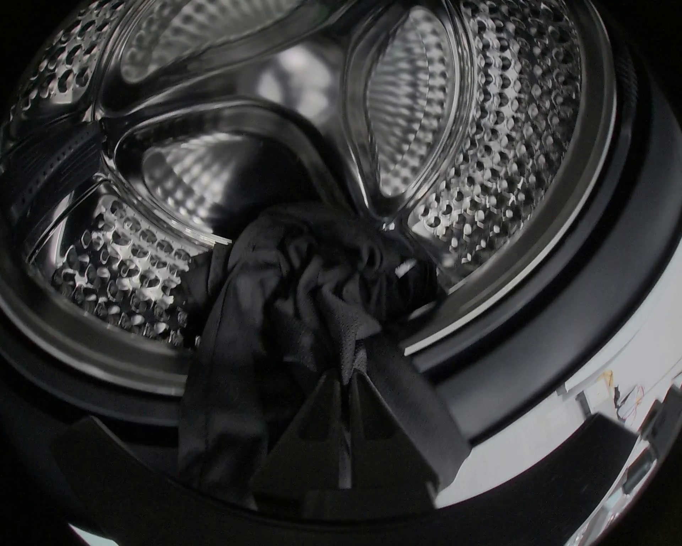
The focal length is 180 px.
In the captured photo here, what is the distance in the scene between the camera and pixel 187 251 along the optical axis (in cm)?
21.1

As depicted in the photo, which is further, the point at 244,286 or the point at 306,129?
the point at 306,129

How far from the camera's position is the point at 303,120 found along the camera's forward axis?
162mm

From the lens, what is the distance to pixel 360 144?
0.653ft

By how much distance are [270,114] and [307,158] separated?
0.213 ft

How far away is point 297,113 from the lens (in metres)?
0.155

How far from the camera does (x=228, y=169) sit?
0.609 feet

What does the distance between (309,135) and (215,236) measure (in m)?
0.201

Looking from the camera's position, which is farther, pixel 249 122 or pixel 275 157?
pixel 275 157

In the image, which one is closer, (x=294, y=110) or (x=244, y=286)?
(x=244, y=286)

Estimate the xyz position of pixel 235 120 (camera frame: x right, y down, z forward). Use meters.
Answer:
(-0.111, -0.161, 0.144)

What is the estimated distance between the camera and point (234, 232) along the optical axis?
0.256 metres

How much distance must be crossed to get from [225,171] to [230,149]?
3.1 centimetres

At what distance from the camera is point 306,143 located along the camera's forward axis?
0.183 m

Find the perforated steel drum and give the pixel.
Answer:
[496,142]

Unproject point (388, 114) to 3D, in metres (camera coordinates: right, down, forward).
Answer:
(0.059, -0.194, 0.180)

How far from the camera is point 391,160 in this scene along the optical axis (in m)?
0.232
